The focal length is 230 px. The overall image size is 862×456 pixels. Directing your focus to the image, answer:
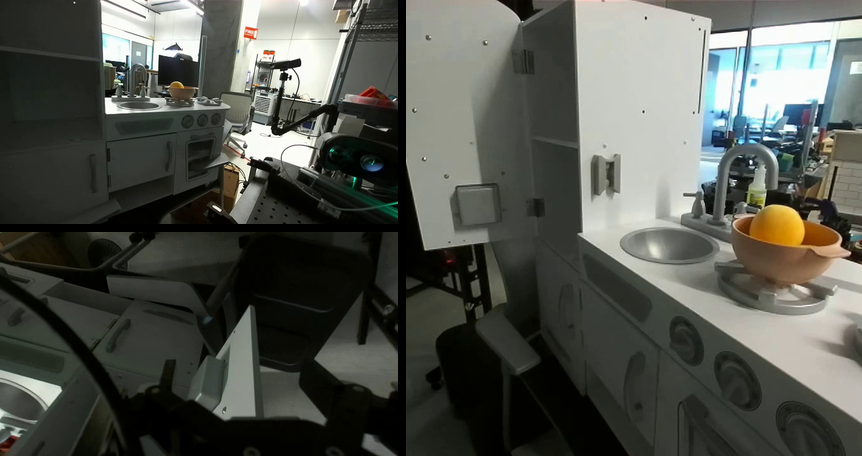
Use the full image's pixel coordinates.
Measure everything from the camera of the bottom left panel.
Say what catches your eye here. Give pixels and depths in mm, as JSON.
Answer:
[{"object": "dark seat", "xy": [295, 300], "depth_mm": 905}]

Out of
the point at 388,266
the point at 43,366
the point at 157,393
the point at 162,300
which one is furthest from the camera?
the point at 388,266

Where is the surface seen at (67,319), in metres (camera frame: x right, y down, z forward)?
(-0.346, -0.065, 0.603)

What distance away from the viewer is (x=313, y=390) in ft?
0.468

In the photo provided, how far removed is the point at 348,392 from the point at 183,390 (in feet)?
1.370

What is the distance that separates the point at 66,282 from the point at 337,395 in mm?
831

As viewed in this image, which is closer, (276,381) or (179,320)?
(179,320)

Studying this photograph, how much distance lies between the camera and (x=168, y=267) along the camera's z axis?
3.971 feet

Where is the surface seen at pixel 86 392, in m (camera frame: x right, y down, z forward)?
(-0.228, 0.098, 0.465)

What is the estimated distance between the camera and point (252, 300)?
93.9 centimetres

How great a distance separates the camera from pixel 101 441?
0.082 metres

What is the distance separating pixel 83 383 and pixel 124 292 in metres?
0.237

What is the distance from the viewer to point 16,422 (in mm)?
572

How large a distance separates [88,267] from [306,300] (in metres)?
1.155

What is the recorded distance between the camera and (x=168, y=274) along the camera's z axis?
123.6 cm

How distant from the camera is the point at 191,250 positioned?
1.134m

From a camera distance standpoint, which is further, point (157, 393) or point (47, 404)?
point (47, 404)

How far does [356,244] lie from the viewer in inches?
40.41
